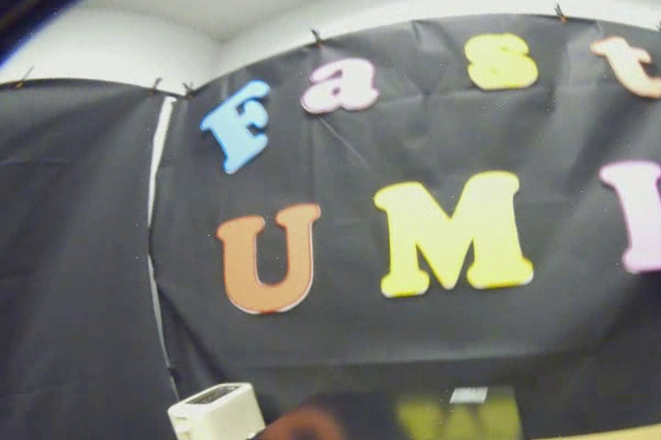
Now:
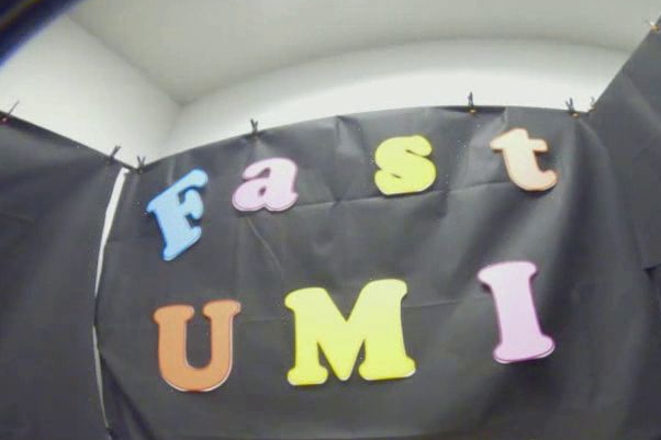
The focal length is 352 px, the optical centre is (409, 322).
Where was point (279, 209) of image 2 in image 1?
[359, 107]
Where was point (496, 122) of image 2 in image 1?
[591, 32]
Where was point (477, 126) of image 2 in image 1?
[571, 34]
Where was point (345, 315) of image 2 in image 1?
[448, 212]
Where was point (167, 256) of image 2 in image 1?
[229, 169]
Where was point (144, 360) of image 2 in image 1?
[207, 284]
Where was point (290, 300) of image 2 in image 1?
[380, 198]
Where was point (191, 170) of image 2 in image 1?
[249, 83]
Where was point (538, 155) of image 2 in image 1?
[643, 64]
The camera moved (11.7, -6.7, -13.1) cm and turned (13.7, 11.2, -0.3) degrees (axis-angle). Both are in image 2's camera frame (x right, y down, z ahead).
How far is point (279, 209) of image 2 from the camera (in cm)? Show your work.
In image 1: (359, 107)
Lens distortion: too large to triangulate
Depth by eye ~ 102.3 cm
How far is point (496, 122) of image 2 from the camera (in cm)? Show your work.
In image 1: (591, 32)
Lens distortion: too large to triangulate
Depth by eye ~ 107.7 cm
